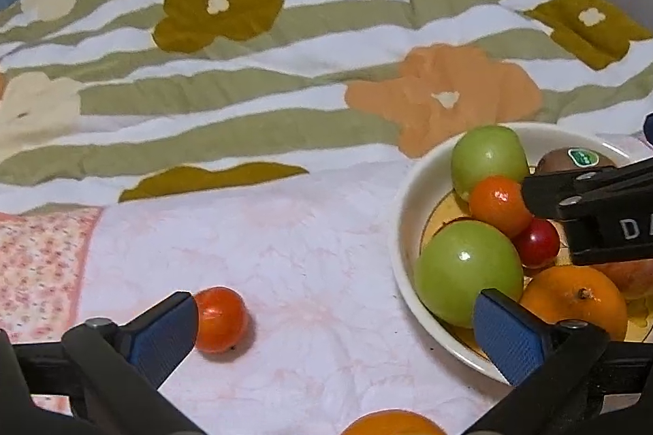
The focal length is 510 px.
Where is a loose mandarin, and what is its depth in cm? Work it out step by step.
Pixel: (222, 318)
Edges: (222, 286), (224, 354)
Span in the image = √((224 − 222)² + (354 − 286)²) = 68 px
Physical span ≈ 3.8 cm
Distance = focal length × physical span / span in the image = 510 × 3.8 / 68 = 28.5 cm
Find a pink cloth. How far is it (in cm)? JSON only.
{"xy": [291, 256], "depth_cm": 32.2}
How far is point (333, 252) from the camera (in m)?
0.322
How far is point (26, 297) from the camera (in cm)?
30.9
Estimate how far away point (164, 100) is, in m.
0.752
